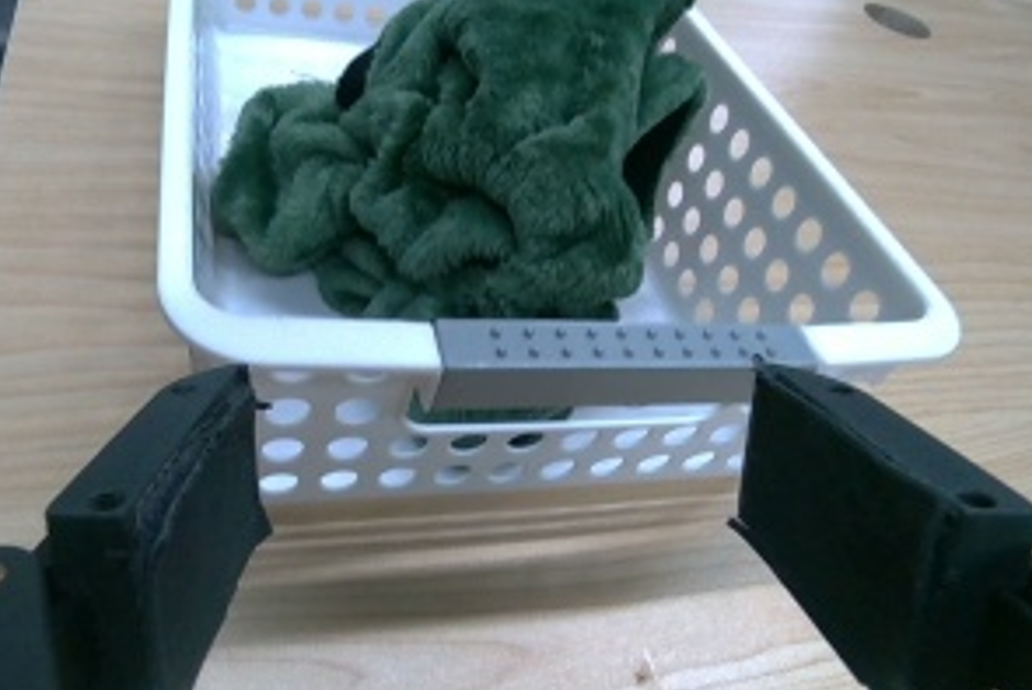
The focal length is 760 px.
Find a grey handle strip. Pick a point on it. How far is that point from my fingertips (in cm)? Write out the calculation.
Where the fingertips would meet: at (488, 422), depth ≈ 11.4 cm
Grey handle strip: at (599, 337), depth ≈ 14.2 cm
Forward = object depth - fingertip depth = 14.2 - 11.4 = 2.8 cm
Right of the fingertips ≈ 2.3 cm
Down from the fingertips ≈ -1.4 cm
Total distance = sqrt(forward^2 + right^2 + down^2) = sqrt(2.8^2 + 2.3^2 + (-1.4)^2) = 3.9 cm
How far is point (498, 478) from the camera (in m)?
0.196
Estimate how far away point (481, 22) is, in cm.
18.7
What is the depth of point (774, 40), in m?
0.457
